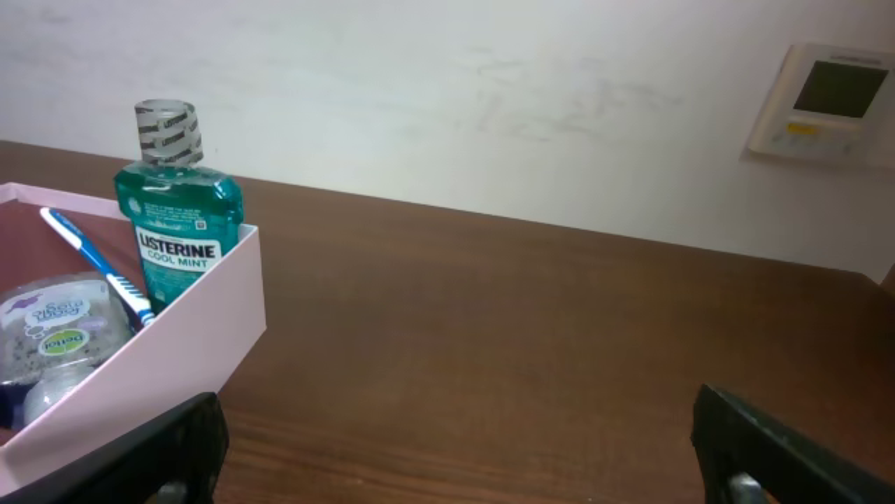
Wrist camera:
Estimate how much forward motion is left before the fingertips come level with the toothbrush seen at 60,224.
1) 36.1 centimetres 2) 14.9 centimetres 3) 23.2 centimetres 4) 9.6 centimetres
3) 23.2 centimetres
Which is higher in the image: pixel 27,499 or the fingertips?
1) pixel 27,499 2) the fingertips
2) the fingertips
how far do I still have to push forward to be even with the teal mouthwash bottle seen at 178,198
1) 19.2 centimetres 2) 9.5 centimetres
1) 19.2 centimetres
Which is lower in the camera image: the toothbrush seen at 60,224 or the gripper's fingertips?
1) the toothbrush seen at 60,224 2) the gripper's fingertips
2) the gripper's fingertips
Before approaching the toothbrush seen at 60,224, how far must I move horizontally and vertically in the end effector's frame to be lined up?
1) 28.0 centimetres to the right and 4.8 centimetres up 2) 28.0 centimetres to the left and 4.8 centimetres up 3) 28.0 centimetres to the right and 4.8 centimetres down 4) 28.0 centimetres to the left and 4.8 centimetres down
4) 28.0 centimetres to the left and 4.8 centimetres down
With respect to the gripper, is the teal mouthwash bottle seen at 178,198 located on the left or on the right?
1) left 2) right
1) left
